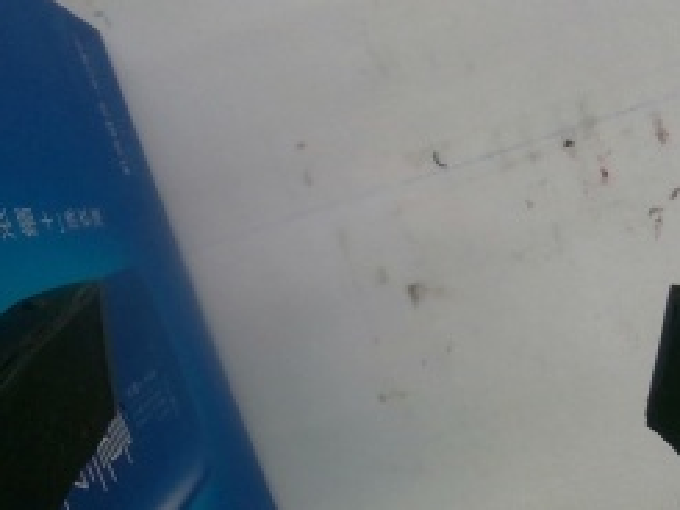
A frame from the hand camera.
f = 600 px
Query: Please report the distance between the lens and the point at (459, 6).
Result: ~21.6 cm.
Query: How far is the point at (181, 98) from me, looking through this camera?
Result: ~22.4 cm.
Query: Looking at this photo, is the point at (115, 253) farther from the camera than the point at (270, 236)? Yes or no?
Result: No.
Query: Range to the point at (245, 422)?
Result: ~23.7 cm.
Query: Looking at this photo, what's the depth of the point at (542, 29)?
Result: ~21.6 cm.
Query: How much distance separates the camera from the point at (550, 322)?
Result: ~22.7 cm.
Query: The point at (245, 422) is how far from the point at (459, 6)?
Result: ~17.5 cm.
